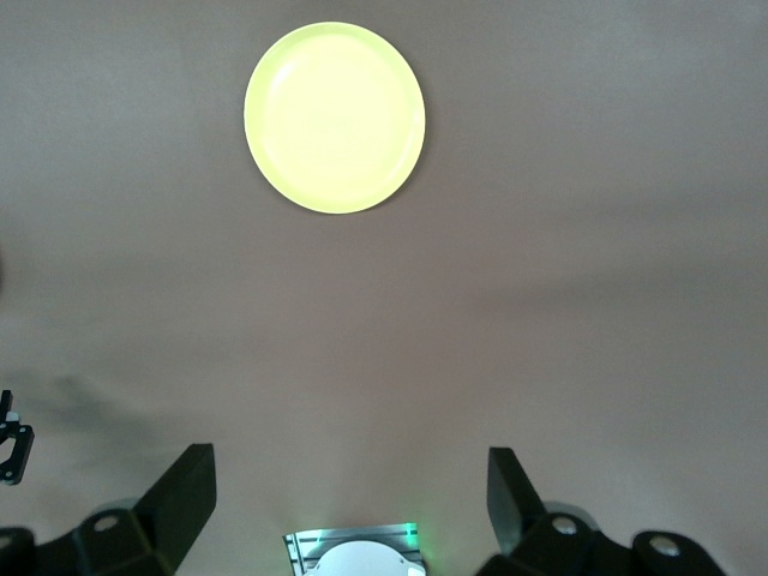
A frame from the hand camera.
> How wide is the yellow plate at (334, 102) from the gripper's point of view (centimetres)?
18.4 centimetres.
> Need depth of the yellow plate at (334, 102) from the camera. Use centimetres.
47.7 centimetres.
